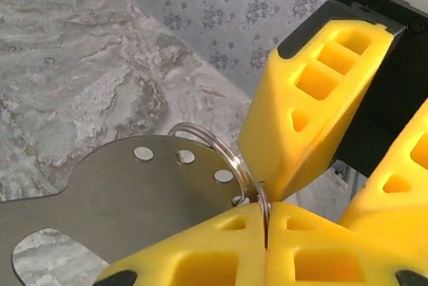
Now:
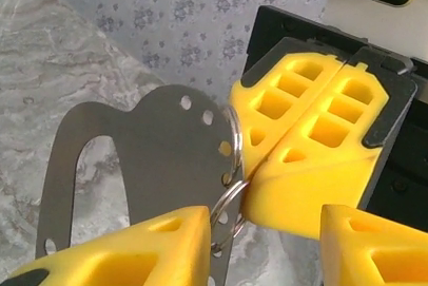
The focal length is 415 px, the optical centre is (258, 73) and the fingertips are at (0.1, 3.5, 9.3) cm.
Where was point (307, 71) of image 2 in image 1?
[352, 42]
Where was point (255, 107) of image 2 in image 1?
[295, 82]
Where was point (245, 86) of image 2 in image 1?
[283, 56]
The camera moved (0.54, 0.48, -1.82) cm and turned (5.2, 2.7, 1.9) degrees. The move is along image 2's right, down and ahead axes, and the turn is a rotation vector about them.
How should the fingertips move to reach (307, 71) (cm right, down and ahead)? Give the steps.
Match in image 1: (352, 42)
Lens distortion: small
Without the rotation = (352, 42) rotated by (-5.2, -2.7, -1.9) degrees = (331, 77)
Parallax in x = 331 - 307 = 24 px
Pixels from centre = 331 - 258 = 73 px
Depth = (focal length · move right - pixels from centre · move ahead) / parallax = (415 · 0.54 - 73 · (-1.82)) / 24 = (224.1 - (-132.86)) / 24 = 356.96 / 24 = 14.9 cm
Right of the camera = (x - centre x) · depth / focal length = (307 - 258) · 14.9 / 415 = 1.8 cm
Down from the camera = (y - centre y) · depth / focal length = (71 - 73) · 14.9 / 415 = -0.1 cm
Offset = (right, down, depth) - fingertips = (1.8, -0.1, 14.9) - (0.1, 3.5, 9.3) = (1.7, -3.6, 5.6) cm
Would closing now pinch that exact spot? no
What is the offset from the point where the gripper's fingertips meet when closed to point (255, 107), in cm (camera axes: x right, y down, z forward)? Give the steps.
Match in image 1: (295, 82)
Lens distortion: small
Without the rotation = (295, 82) rotated by (-5.2, -2.7, -1.9) degrees = (276, 119)
Parallax in x = 276 - 255 = 21 px
Pixels from centre = 276 - 258 = 18 px
Depth = (focal length · move right - pixels from centre · move ahead) / parallax = (415 · 0.54 - 18 · (-1.82)) / 21 = (224.1 - (-32.76)) / 21 = 256.86 / 21 = 12.2 cm
Right of the camera = (x - centre x) · depth / focal length = (255 - 258) · 12.2 / 415 = -0.1 cm
Down from the camera = (y - centre y) · depth / focal length = (107 - 73) · 12.2 / 415 = 1.0 cm
Offset = (right, down, depth) - fingertips = (-0.1, 1.0, 12.2) - (0.1, 3.5, 9.3) = (-0.2, -2.5, 2.9) cm
Would closing now pinch that exact spot? no
